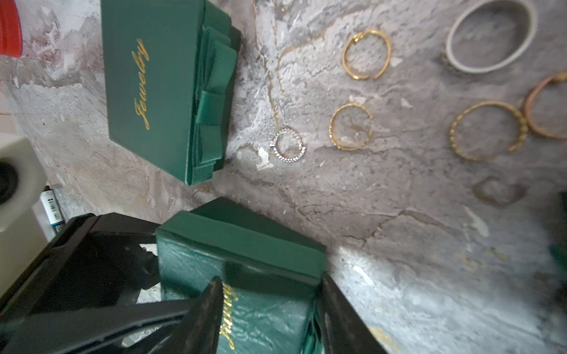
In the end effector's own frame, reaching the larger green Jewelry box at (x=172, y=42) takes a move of 2.0 in to the left, 3.9 in up and 2.0 in forward.
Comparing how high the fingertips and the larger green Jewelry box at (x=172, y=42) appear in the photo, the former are lower.
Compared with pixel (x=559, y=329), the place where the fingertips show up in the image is higher.
